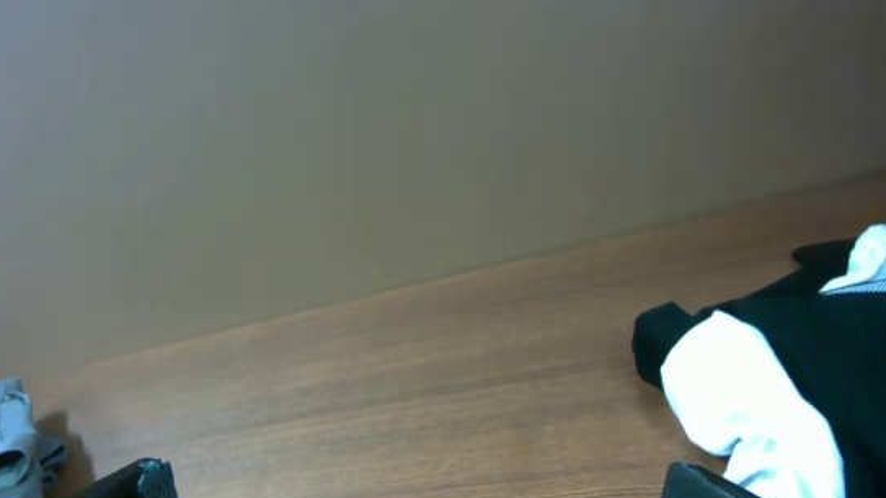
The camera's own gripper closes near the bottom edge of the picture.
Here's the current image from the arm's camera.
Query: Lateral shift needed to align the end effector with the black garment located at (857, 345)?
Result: Right by 265 mm.
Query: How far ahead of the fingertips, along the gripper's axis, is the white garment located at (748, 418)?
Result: About 159 mm.
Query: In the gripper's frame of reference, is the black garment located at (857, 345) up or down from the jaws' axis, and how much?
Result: Down by 91 mm.
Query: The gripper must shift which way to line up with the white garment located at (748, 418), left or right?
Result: Right.
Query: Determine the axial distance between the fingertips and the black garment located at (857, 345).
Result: About 207 mm.
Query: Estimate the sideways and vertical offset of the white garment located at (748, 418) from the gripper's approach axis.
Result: Right by 176 mm, down by 109 mm.
